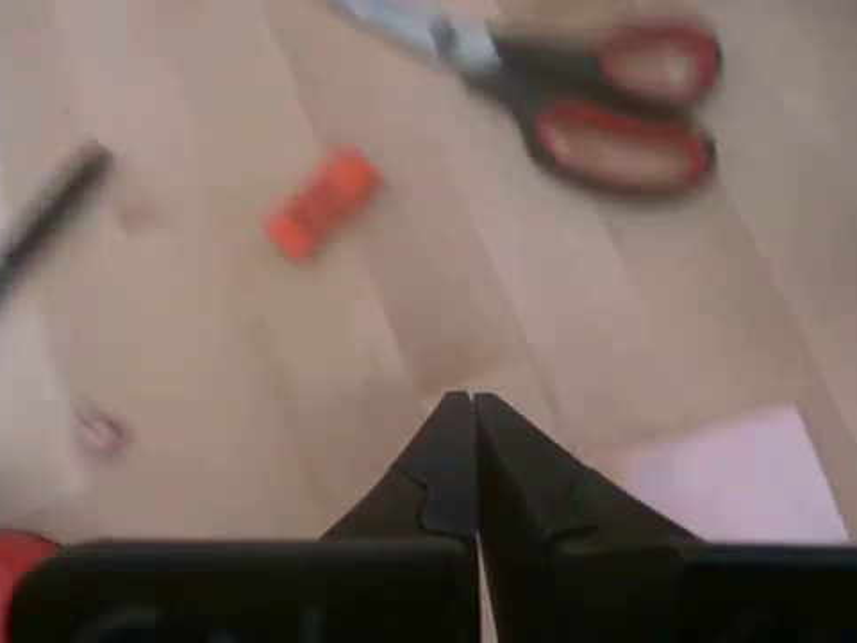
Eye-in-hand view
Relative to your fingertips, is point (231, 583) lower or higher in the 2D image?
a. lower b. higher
a. lower

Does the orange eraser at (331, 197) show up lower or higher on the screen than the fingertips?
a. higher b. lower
a. higher

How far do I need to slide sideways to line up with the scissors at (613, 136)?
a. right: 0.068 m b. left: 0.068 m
a. right: 0.068 m

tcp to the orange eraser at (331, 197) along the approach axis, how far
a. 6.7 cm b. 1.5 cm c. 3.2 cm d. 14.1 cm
d. 14.1 cm

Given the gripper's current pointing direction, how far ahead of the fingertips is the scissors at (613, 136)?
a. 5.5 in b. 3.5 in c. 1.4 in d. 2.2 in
a. 5.5 in

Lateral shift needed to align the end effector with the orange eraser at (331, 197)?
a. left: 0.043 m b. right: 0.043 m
a. left: 0.043 m

